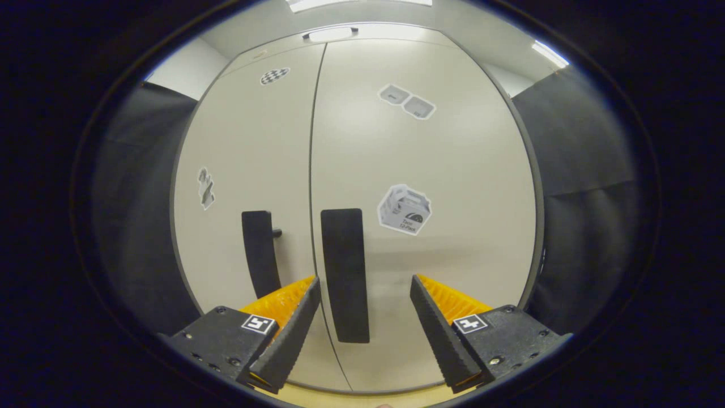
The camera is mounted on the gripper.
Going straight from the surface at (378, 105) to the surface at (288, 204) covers 147 millimeters.
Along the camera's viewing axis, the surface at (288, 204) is 162 millimeters out.
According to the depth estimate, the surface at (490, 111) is 154 millimeters from the camera.
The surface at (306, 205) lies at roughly 161 millimeters from the camera.
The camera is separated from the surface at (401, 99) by 161 millimeters.
